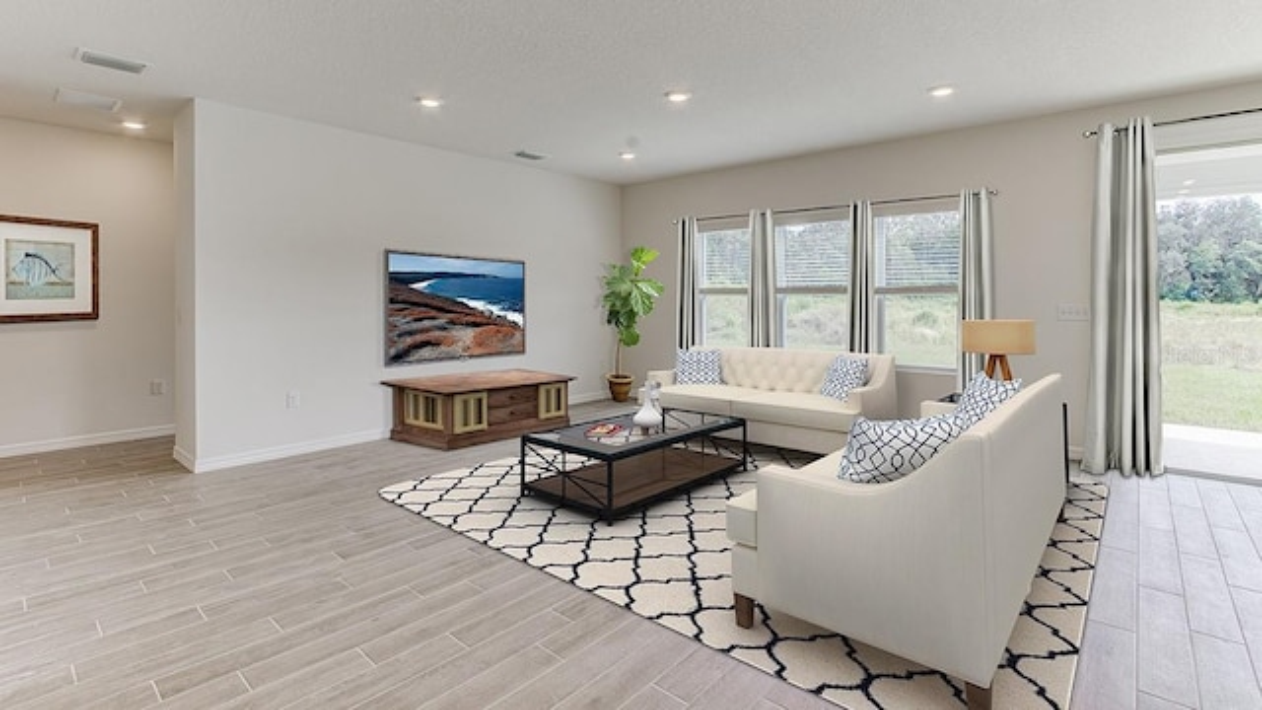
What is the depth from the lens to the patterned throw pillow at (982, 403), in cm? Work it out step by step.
Edges: (957, 423), (1017, 379)
Real size parallel to the image plane ≈ 33.9 cm
Apparent size = √((1017 - 957)² + (423 - 379)²) = 74 px
Focal length ≈ 640 px
Distance from the camera = focal length × real size / apparent size = 640 × 33.9 / 74 = 293.2 cm
